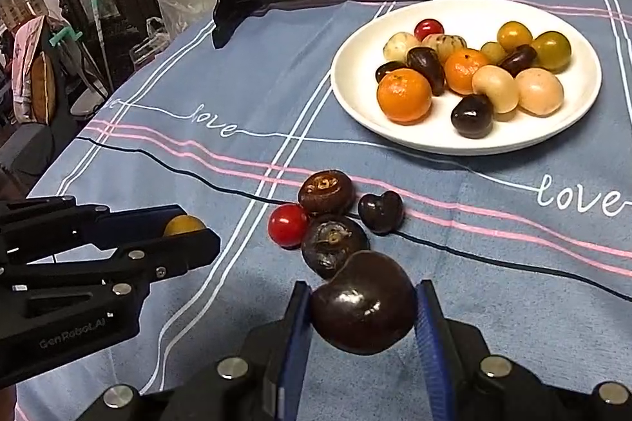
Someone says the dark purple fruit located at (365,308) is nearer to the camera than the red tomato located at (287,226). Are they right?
Yes
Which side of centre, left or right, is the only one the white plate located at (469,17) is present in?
Right
